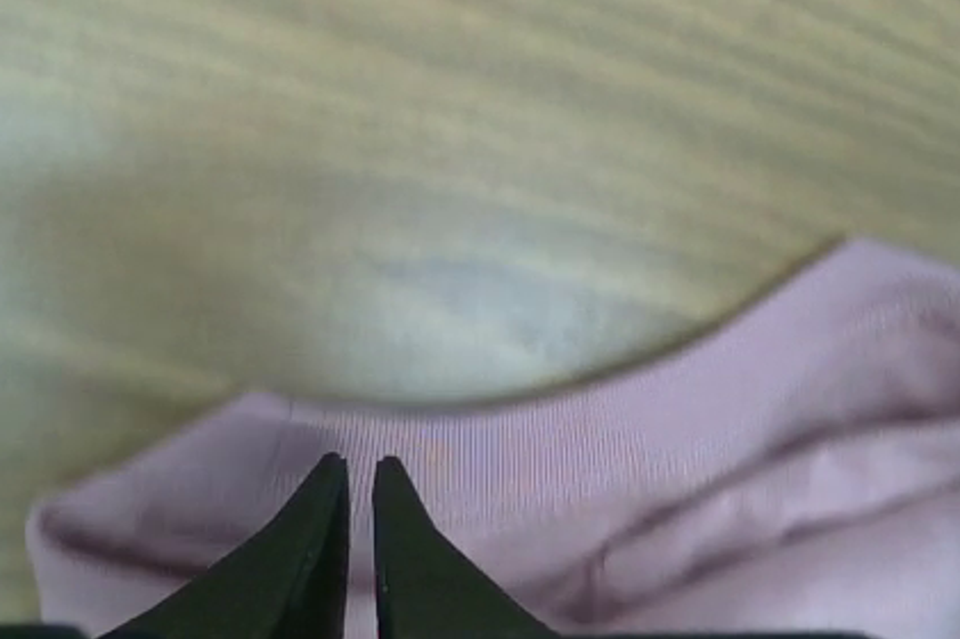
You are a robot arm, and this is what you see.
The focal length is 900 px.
Is the pink cloth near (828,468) inside 12 cm of the manipulator's finger tips? -> yes
